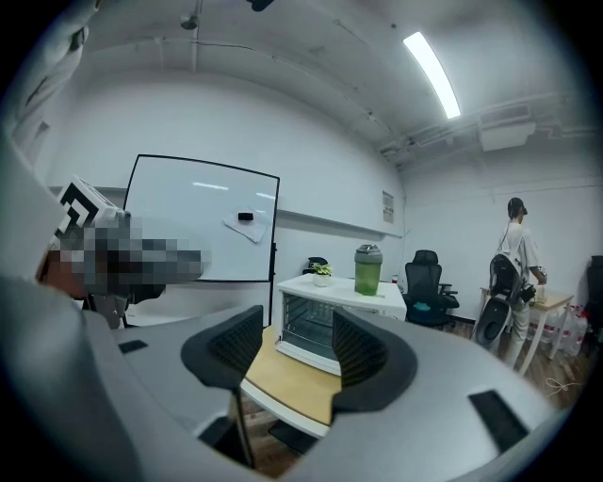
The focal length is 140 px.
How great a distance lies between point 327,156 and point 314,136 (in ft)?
1.062

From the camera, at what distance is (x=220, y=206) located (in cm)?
96.1

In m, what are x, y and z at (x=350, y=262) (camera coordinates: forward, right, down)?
(2.046, 0.730, 0.398)

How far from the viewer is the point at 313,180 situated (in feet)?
5.187

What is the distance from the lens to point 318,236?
1.785m

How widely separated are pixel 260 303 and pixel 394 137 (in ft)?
10.552

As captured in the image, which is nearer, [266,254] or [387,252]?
[266,254]

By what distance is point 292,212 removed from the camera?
4.760 ft

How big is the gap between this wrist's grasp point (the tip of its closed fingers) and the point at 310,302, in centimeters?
65.8

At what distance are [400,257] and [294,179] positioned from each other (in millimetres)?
2777

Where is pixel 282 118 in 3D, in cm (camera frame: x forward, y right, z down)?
(139.7, -22.7, -139.9)

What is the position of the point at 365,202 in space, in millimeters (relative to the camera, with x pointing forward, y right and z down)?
(2057, 985, -508)

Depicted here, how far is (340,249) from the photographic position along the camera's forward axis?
1961 millimetres

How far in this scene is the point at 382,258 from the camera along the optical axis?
0.395 m

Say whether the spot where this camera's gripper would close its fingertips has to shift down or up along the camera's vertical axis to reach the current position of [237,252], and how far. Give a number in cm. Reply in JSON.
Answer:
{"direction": "down", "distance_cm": 7.7}

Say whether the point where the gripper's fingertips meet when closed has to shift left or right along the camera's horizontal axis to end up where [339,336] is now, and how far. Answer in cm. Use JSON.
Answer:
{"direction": "right", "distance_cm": 3.2}

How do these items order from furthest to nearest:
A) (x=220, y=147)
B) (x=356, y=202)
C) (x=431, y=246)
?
(x=431, y=246) > (x=356, y=202) > (x=220, y=147)

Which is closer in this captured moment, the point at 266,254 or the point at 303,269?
the point at 266,254

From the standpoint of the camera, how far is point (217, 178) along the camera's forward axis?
3.106 feet

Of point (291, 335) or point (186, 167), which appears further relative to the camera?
point (186, 167)

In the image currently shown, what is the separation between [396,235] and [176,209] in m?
3.344

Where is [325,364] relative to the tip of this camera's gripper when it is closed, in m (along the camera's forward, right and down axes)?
(0.263, 0.087, 0.374)

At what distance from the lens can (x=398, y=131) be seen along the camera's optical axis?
1962 mm

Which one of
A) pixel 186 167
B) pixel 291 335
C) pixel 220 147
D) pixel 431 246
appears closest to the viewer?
pixel 291 335

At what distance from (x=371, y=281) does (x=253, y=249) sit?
2.983ft

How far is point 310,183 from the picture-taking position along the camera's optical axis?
1560 millimetres

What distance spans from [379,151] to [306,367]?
330.5 centimetres
